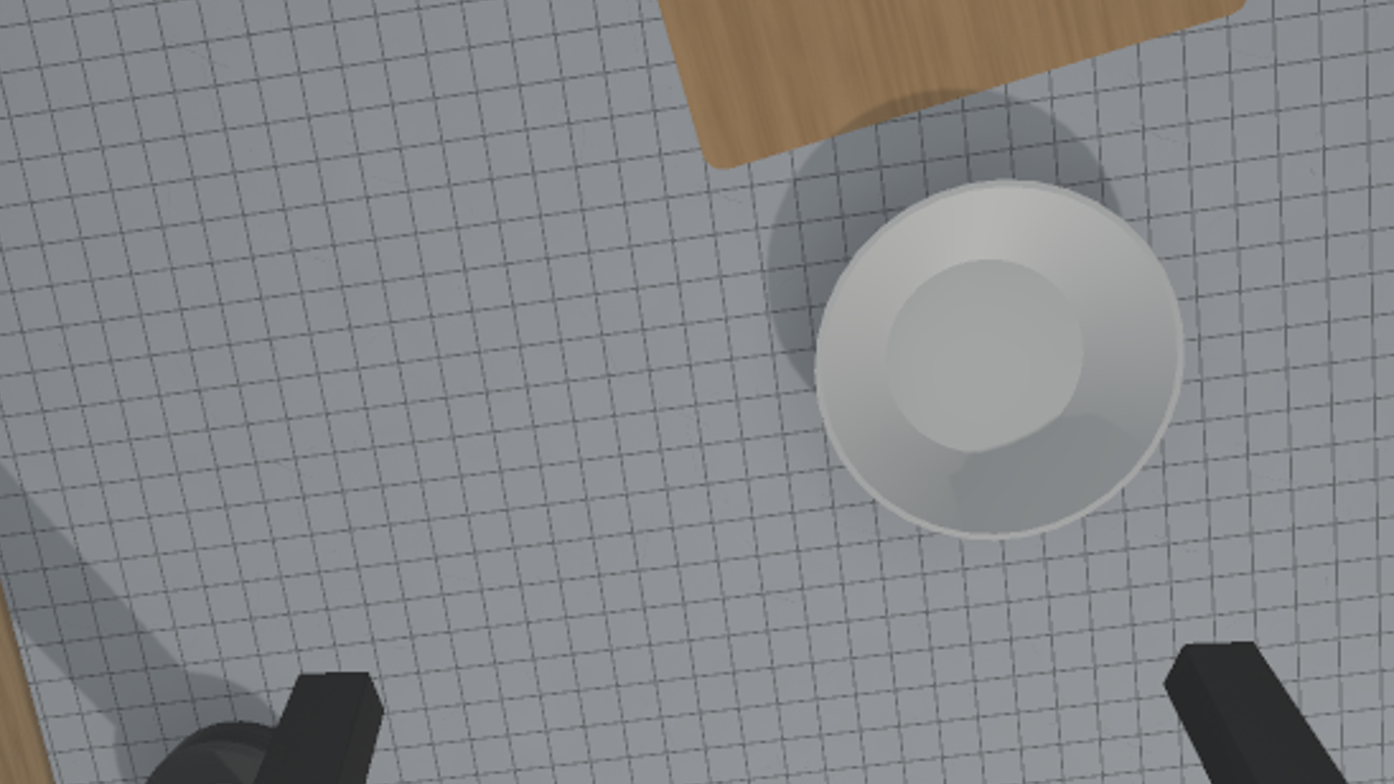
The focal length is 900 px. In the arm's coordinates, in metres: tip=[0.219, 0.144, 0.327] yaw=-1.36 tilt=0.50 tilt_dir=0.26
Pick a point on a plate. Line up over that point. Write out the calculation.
Plate: pixel (998, 360)
Where the gripper would land: (722, 332)
Error right in the picture ≈ 0.124 m
Error up in the picture ≈ -0.016 m
Picture right, in the arm's axes = (cos(yaw), sin(yaw)) = (cos(-1.36), sin(-1.36)) = (0.209, -0.978)
Picture up, in the arm's axes = (-sin(yaw), cos(yaw)) = (0.978, 0.209)
Move = error right · picture right + error up · picture up = 0.124 · (0.209, -0.978) + (-0.016) · (0.978, 0.209) = (0.010, -0.125) m
Goal = tip + move = (0.219, 0.144) + (0.010, -0.125) = (0.229, 0.019) m
Distance to move = √(0.010² + (-0.125)²) = 0.125 m
Lined up before the move (within 0.02 m)? 0.125 ≥ 0.02, so no
